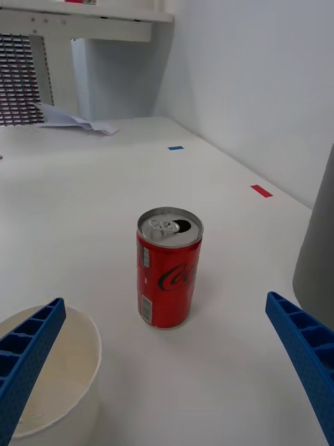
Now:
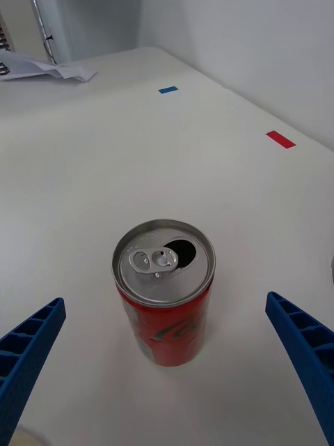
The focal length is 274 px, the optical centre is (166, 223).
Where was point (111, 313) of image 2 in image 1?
[119, 292]
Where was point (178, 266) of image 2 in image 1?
[179, 231]
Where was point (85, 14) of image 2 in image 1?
[112, 89]
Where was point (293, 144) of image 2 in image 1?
[271, 195]
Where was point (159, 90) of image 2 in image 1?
[168, 148]
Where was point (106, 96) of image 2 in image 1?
[126, 147]
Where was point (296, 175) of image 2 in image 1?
[271, 216]
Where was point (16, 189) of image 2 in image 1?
[48, 203]
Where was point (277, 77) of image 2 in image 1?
[261, 146]
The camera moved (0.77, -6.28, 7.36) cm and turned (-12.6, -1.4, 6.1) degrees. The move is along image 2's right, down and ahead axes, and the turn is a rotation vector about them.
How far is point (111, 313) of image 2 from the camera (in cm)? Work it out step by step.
Match in image 1: (119, 292)
Lens distortion: small
Without the rotation = (119, 292) rotated by (12.6, 1.4, -6.1) degrees = (131, 234)
Shift in y = 234 − 313 = -79 px
Pixels from centre = 234 − 223 = 11 px
Depth = (focal length × move down − pixels from centre × move ahead) ÷ shift = (274 × (-6.28) − 11 × 7.36) ÷ (-79) = (-1720.72 − 80.96) ÷ (-79) = -1801.68 ÷ (-79) = 22.8 cm
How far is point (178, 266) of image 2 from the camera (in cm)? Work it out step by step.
Match in image 1: (179, 231)
Lens distortion: small
Without the rotation = (179, 231) rotated by (12.6, 1.4, -6.1) degrees = (184, 168)
Shift in y = 168 − 266 = -98 px
Pixels from centre = 168 − 223 = -55 px
Depth = (focal length × move down − pixels from centre × move ahead) ÷ shift = (274 × (-6.28) − (-55) × 7.36) ÷ (-98) = (-1720.72 − (-404.8)) ÷ (-98) = -1315.92 ÷ (-98) = 13.4 cm
